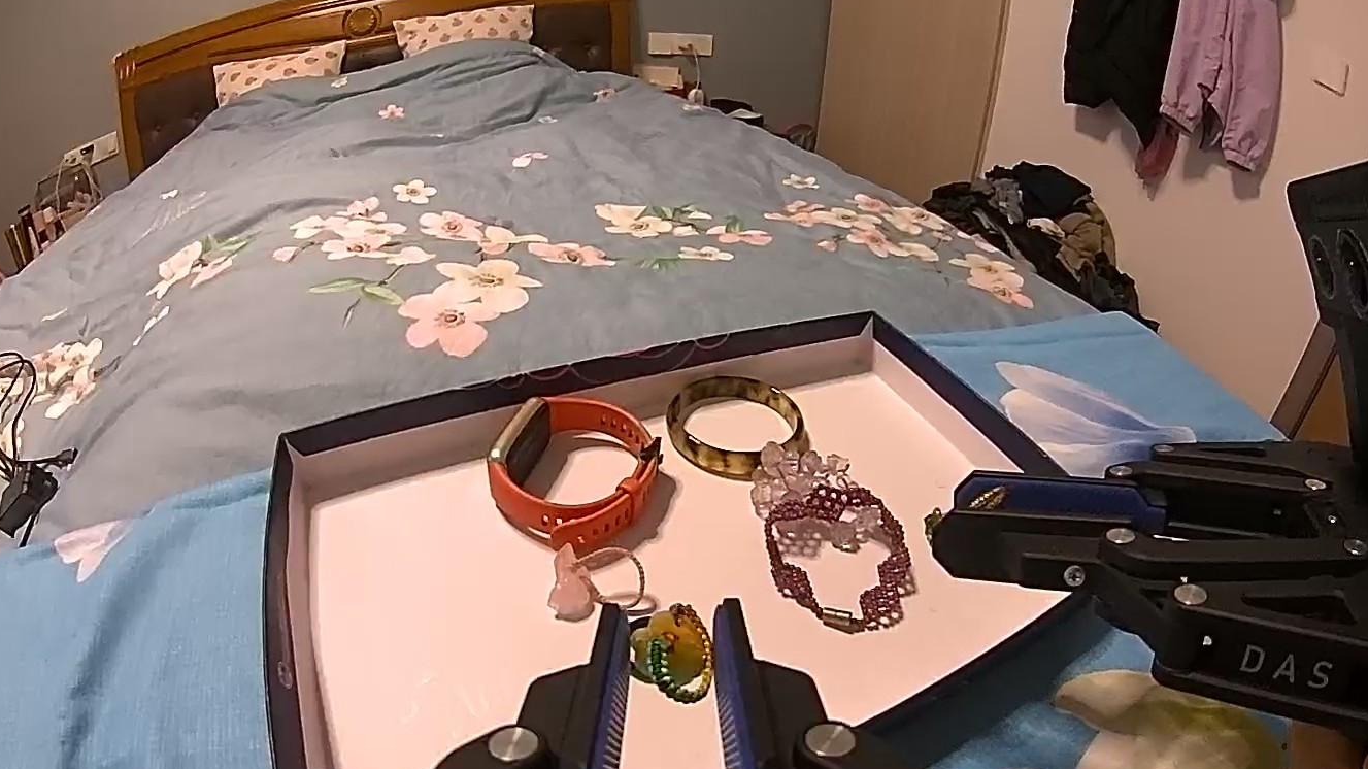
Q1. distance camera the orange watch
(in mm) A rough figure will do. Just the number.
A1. 219

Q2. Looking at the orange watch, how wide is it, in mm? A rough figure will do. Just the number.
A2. 62

